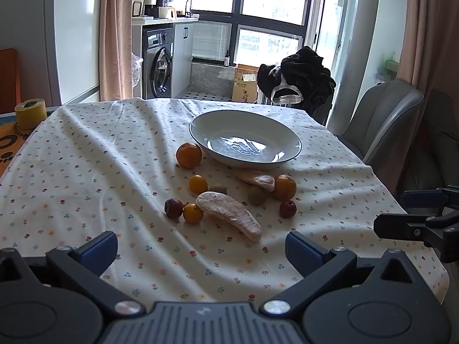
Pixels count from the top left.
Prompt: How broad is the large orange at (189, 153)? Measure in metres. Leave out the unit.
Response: 0.041

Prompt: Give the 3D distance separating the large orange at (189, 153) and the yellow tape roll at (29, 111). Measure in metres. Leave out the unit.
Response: 0.398

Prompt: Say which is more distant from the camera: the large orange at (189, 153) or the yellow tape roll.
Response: yellow tape roll

